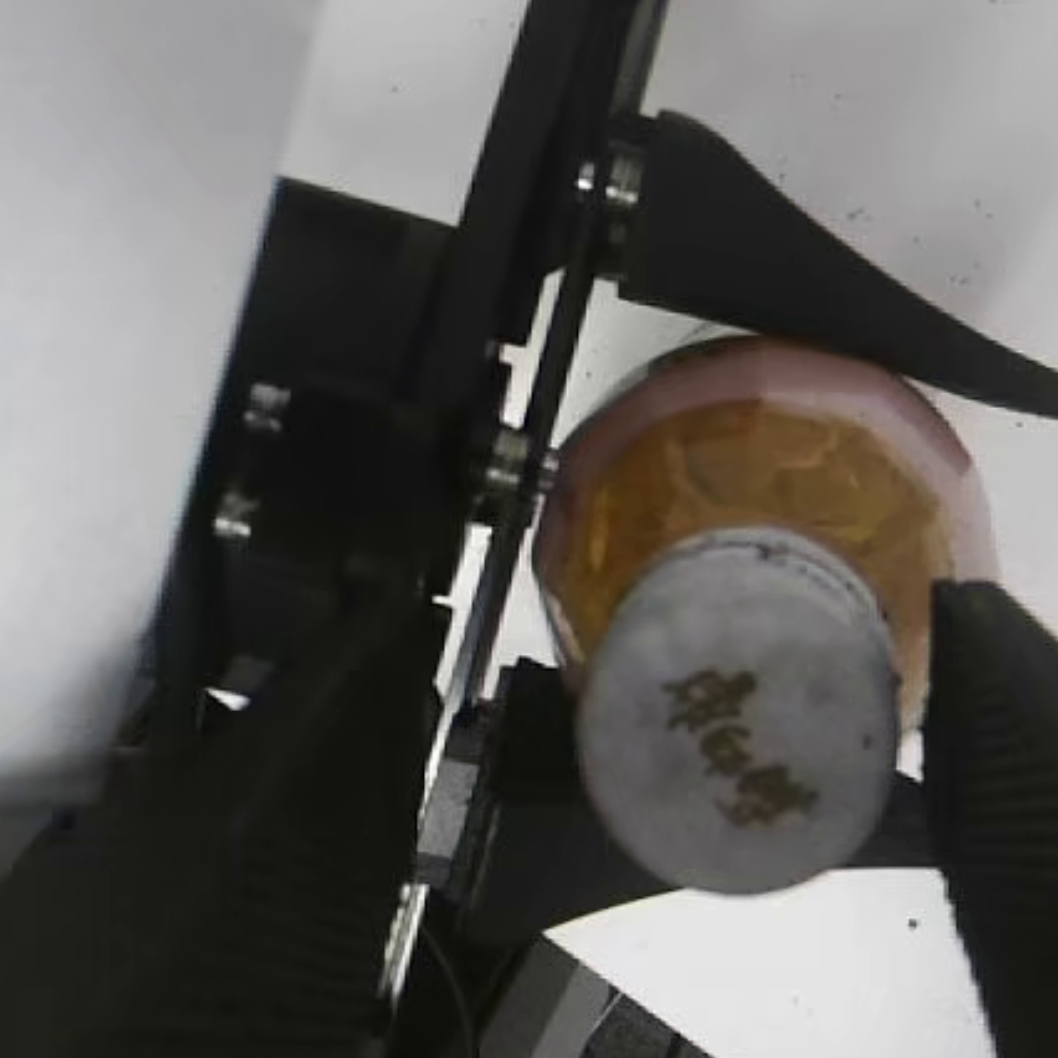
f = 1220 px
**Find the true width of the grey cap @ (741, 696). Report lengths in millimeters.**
30 millimeters

